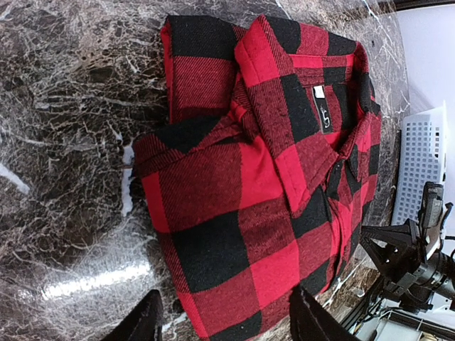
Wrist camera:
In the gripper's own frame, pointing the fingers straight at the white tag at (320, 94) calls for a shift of 2.8 in right and 2.8 in up.
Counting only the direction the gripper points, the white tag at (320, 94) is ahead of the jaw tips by 4.4 in.
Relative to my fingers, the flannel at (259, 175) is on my right.
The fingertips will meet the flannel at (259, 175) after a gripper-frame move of 0.7 in right, 1.3 in up and 2.0 in forward.
